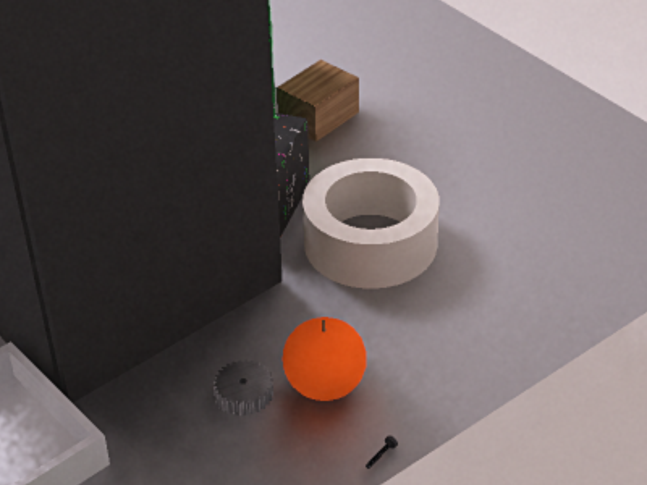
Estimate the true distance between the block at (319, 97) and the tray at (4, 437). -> approx. 0.438 m
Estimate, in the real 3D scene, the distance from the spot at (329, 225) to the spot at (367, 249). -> approx. 0.039 m
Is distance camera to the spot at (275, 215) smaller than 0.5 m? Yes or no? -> no
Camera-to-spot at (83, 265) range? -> approx. 0.922 m
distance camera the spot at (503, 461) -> approx. 0.639 m
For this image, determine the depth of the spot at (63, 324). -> approx. 0.939 m
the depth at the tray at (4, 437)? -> approx. 0.960 m
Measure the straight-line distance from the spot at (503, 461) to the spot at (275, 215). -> approx. 0.434 m
